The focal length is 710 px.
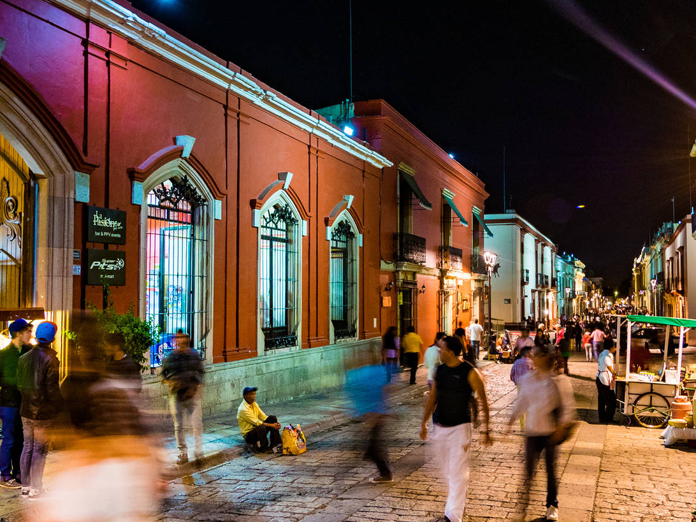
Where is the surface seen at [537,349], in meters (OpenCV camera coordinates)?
(1.91, 0.89, 7.10)

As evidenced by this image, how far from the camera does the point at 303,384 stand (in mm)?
16225

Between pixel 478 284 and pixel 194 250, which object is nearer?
pixel 194 250

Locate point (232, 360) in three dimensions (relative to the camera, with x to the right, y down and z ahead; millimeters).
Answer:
(-2220, 1924, 13763)

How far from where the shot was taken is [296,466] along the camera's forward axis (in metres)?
8.89

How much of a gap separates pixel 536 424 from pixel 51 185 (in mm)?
7273

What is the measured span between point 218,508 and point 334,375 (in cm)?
1107

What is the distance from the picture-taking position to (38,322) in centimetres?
969

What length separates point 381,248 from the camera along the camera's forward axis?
72.2 feet

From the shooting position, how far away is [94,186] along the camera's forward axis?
34.8ft

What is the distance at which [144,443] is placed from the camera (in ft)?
12.2

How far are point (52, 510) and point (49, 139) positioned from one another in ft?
24.8

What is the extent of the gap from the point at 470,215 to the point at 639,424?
22308 mm

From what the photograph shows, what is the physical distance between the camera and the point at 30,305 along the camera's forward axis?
9878 millimetres

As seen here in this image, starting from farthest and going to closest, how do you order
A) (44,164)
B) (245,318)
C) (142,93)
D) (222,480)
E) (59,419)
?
(245,318)
(142,93)
(44,164)
(222,480)
(59,419)

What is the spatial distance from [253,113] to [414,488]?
31.2 feet

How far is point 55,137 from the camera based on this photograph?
391 inches

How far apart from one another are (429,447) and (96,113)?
6.90 metres

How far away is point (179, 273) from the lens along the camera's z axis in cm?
1287

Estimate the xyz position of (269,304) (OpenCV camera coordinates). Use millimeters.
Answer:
(-1747, 967, 15825)

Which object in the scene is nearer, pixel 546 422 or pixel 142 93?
pixel 546 422

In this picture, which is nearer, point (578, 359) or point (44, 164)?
point (44, 164)

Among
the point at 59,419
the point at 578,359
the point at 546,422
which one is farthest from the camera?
the point at 578,359
